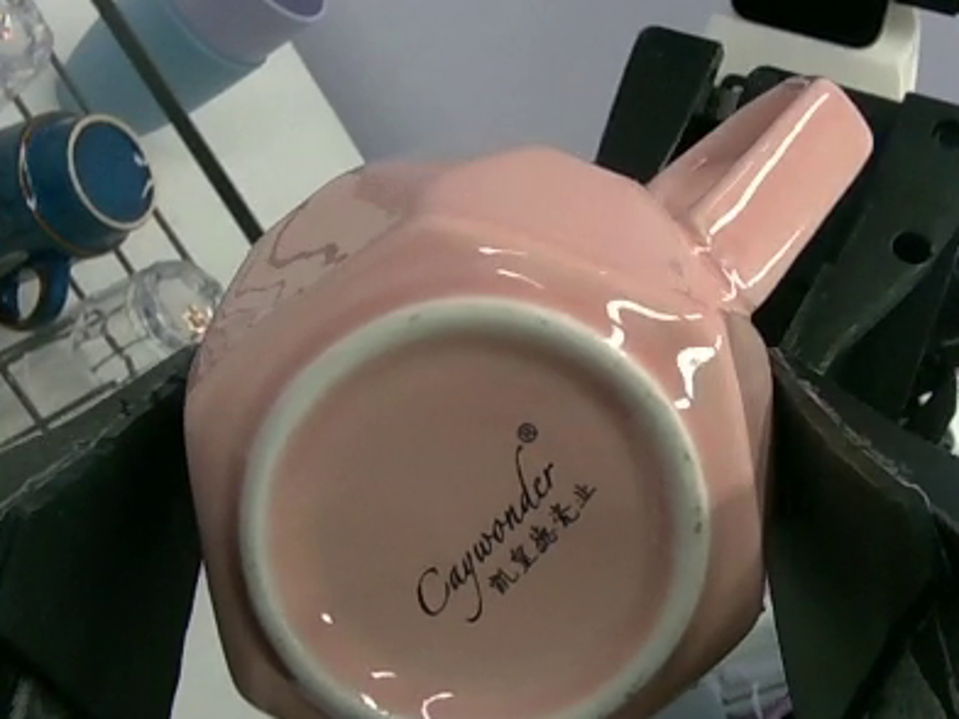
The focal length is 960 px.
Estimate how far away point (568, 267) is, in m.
0.110
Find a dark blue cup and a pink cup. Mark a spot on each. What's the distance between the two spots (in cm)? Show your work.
Dark blue cup: pixel (50, 189), depth ≈ 37.9 cm
Pink cup: pixel (480, 409), depth ≈ 11.0 cm
Difference across the image ≈ 19.3 cm
Depth difference = 37.9 − 11.0 = 26.9 cm
Straight-line distance = √(difference across the image² + depth difference²) = √(19.3² + 26.9²) = 33.1 cm
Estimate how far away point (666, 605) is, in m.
0.113
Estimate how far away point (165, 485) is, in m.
0.124
